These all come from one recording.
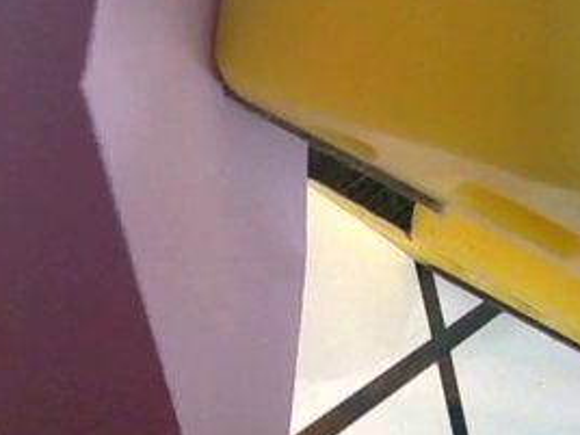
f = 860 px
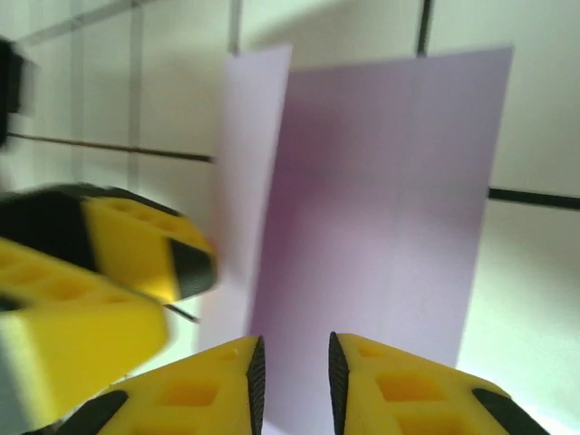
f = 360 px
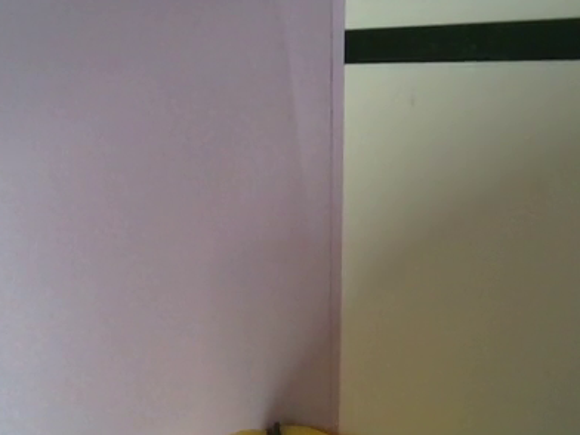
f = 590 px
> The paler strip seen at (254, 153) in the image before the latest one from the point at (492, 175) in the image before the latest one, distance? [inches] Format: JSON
{"result_in": 4.2}
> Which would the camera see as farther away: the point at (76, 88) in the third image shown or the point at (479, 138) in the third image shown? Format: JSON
{"result": "point at (76, 88) in the third image shown"}
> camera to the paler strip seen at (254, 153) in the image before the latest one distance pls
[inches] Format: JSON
{"result_in": 7.1}
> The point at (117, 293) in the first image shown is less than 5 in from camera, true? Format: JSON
{"result": true}
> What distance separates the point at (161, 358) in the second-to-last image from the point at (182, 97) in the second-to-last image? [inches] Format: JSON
{"result_in": 7.0}
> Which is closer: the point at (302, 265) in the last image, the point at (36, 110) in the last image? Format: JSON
{"result": "point at (302, 265) in the last image"}
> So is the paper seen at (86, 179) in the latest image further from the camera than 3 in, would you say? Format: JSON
{"result": true}
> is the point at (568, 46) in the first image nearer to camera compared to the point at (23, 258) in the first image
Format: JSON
{"result": true}
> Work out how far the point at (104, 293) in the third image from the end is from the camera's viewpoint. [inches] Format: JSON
{"result_in": 3.8}
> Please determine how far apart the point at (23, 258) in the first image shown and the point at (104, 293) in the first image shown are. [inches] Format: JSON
{"result_in": 0.4}
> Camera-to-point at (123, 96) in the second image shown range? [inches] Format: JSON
{"result_in": 10.1}
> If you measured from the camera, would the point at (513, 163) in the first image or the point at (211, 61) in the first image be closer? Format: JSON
{"result": "point at (513, 163) in the first image"}
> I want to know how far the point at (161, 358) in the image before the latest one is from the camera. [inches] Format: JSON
{"result_in": 9.9}
